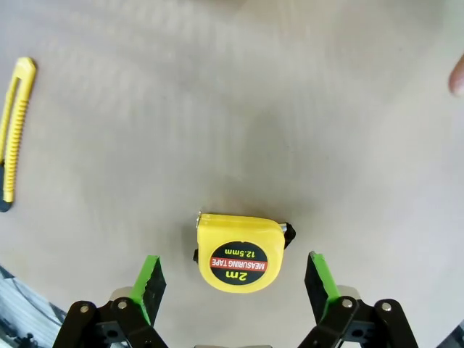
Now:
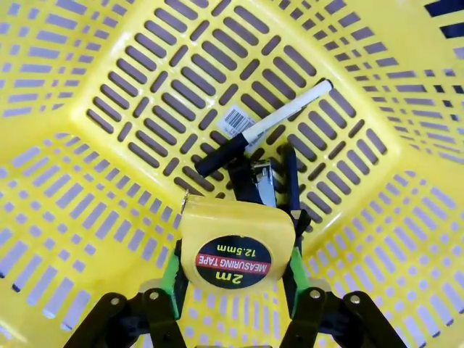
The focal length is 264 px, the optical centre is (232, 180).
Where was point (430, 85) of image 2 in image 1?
out of view
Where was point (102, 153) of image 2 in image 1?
out of view
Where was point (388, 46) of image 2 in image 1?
out of view
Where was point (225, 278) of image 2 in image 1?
moved
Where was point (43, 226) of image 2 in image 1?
out of view
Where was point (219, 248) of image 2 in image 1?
moved
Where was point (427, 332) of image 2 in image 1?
out of view
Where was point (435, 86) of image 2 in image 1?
out of view
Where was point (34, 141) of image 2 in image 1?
out of view
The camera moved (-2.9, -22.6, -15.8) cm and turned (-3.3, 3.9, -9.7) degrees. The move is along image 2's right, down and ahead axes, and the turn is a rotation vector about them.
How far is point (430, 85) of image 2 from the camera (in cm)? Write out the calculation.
In image 1: out of view, so can't triangulate
Estimated depth: about 11.6 cm
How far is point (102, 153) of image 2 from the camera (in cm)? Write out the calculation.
In image 1: out of view, so can't triangulate
Estimated depth: about 22.0 cm
